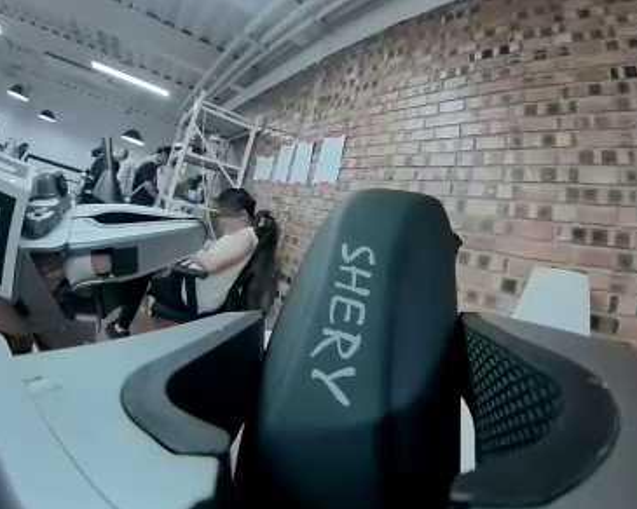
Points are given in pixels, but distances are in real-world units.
Measure the straight-line distance from pixel (410, 91) to pixel (552, 267). Tell me briefly. Answer: Somewhere around 0.96 metres.
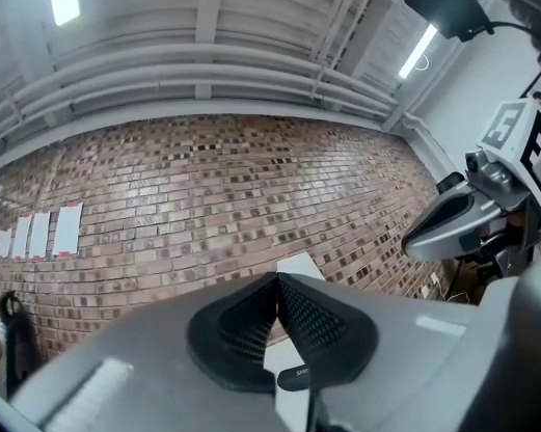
Measure the straight-line distance from pixel (368, 212) to pixel (157, 233). Tell me briefly. Answer: Somewhere around 1.37 metres.
